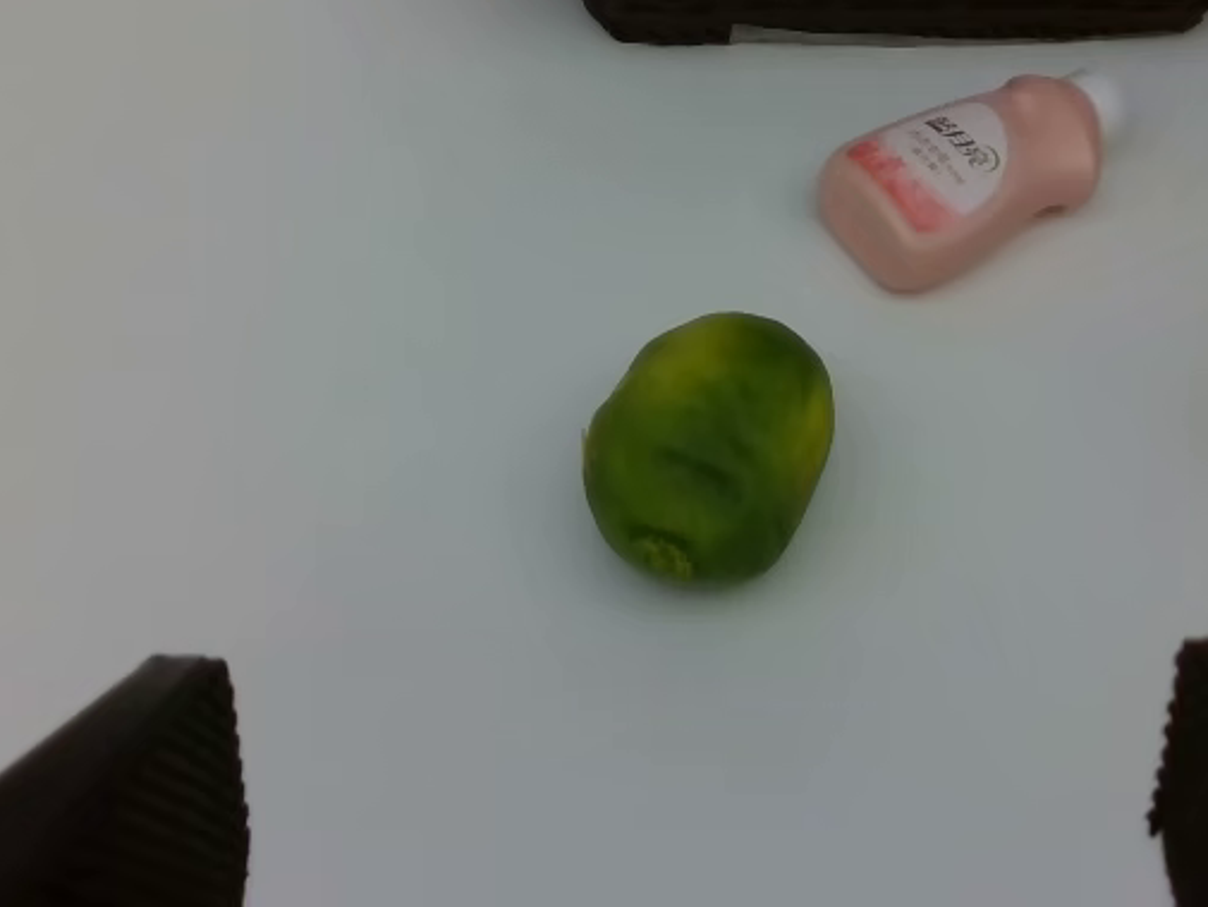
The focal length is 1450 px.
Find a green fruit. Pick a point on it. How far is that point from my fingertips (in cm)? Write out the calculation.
Where the fingertips would meet: pixel (701, 694), depth ≈ 12.4 cm
Green fruit: pixel (706, 443), depth ≈ 35.8 cm
Ahead = object depth - fingertip depth = 35.8 - 12.4 = 23.4 cm
Right of the fingertips ≈ 0.8 cm
Down from the fingertips ≈ -0.5 cm
Distance = sqrt(ahead^2 + right^2 + down^2) = sqrt(23.4^2 + 0.8^2 + (-0.5)^2) = 23.4 cm
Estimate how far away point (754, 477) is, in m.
0.356
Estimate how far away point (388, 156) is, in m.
0.477
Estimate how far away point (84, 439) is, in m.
0.405
